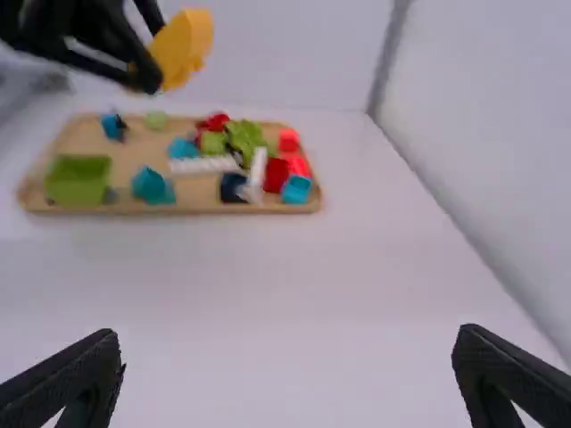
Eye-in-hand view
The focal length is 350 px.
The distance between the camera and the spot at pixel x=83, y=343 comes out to 3.2 inches.
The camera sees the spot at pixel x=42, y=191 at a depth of 16.2 inches.
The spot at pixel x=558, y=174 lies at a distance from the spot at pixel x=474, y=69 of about 8.3 inches.
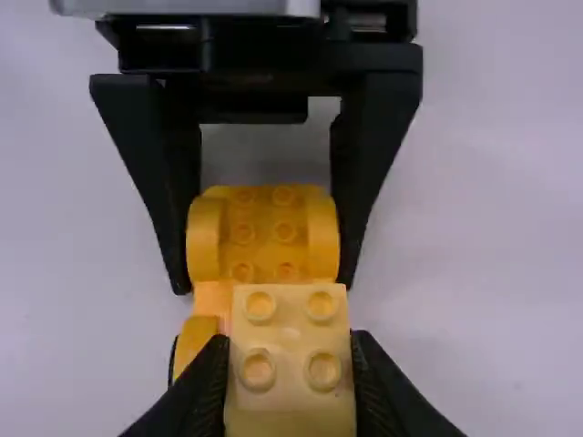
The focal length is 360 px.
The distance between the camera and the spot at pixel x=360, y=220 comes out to 5.1 inches.
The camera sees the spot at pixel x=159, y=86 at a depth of 4.4 inches.
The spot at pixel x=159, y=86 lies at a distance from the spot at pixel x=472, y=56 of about 8.0 inches.
